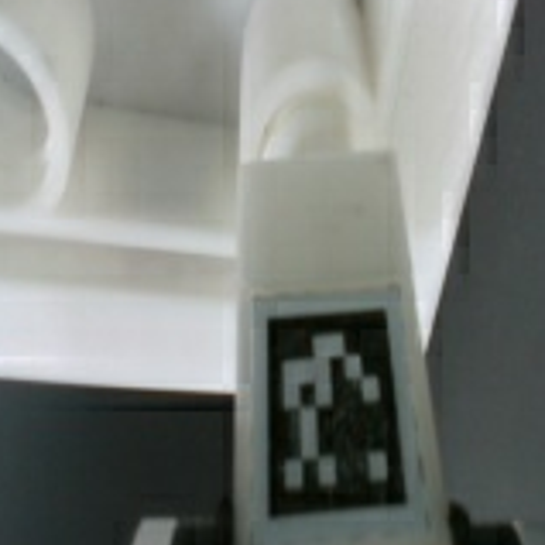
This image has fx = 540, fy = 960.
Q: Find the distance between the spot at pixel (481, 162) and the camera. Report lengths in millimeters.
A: 159 mm from the camera.
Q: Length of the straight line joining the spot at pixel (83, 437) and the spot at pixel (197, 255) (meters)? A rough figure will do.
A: Around 0.09 m.
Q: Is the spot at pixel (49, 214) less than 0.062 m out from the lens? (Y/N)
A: N
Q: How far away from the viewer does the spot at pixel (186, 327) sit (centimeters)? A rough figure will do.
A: It's 14 cm away.
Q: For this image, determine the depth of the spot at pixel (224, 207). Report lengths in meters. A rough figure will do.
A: Depth: 0.14 m.
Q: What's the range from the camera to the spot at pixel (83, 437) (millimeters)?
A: Roughly 205 mm.
